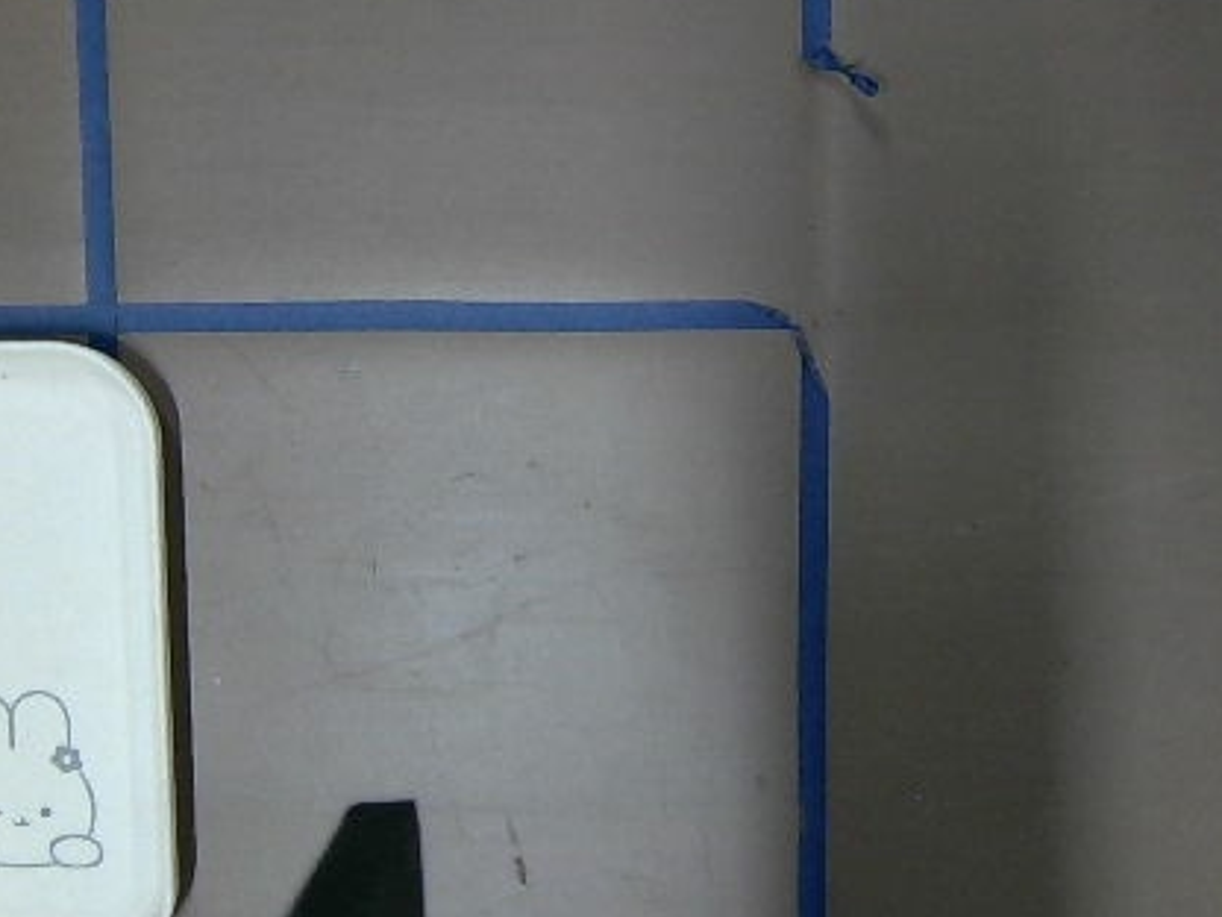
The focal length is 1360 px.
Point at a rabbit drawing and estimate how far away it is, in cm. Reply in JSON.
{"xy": [16, 800], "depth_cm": 47.5}
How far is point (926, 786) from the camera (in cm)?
47.7
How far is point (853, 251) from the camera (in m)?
0.460
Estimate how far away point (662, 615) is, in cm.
47.1
